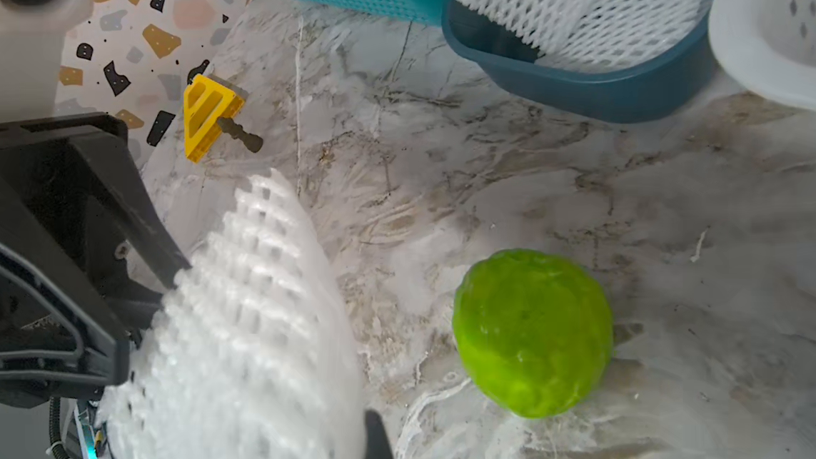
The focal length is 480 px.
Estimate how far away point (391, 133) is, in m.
0.41
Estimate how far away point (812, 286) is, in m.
0.21
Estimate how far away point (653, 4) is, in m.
0.27
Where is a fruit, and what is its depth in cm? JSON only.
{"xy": [531, 312], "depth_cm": 21.2}
